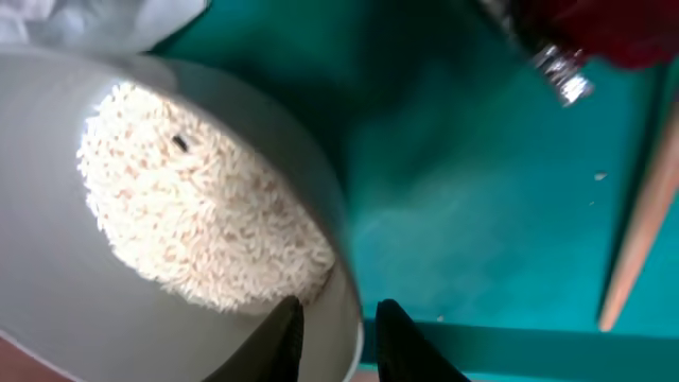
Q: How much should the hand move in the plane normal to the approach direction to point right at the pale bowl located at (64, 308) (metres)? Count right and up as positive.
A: -0.100, -0.021
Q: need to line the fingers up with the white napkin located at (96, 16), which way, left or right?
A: left
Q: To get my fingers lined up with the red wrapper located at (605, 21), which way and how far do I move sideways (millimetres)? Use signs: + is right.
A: 45
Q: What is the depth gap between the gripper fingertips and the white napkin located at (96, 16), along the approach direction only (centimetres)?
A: 2.8
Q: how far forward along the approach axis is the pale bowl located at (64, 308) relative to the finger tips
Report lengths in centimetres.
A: 2.2
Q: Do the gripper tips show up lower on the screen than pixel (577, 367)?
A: no
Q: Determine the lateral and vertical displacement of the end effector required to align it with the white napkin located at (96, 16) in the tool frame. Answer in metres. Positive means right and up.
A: -0.062, 0.074
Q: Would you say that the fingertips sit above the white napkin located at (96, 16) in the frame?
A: no
